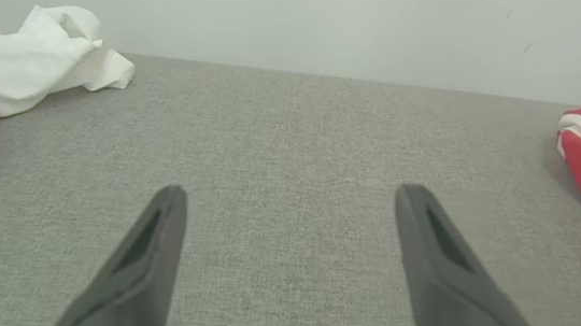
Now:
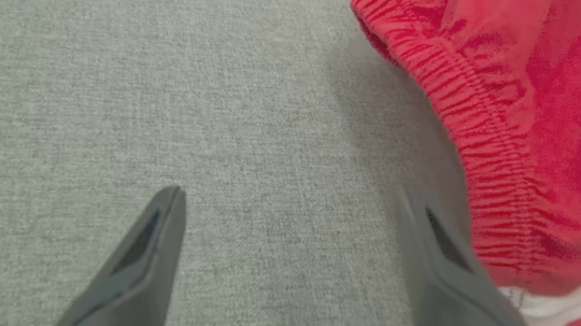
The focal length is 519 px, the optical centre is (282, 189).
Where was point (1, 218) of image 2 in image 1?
out of view
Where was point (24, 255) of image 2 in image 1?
out of view
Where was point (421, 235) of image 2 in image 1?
on the gripper
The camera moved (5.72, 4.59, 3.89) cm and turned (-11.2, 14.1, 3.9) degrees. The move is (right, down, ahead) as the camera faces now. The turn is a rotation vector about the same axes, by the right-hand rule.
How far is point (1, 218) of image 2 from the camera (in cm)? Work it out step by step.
Same point in image 1: out of view, so can't triangulate
Depth ~ 15.2 cm
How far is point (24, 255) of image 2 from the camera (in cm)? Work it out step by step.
Same point in image 1: out of view, so can't triangulate
Depth ~ 14.7 cm
